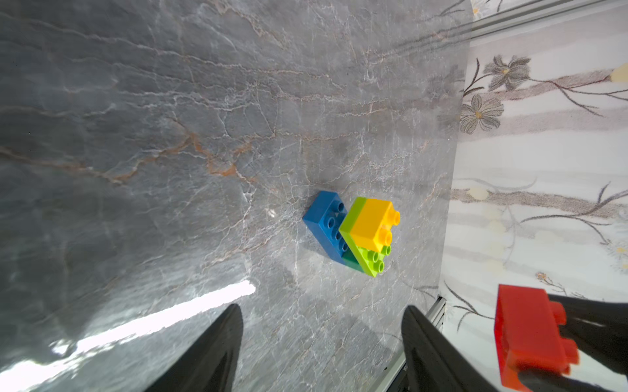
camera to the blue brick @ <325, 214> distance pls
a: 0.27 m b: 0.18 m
b
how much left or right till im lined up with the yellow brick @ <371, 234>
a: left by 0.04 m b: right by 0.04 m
b
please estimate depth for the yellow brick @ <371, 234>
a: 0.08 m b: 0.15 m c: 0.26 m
b
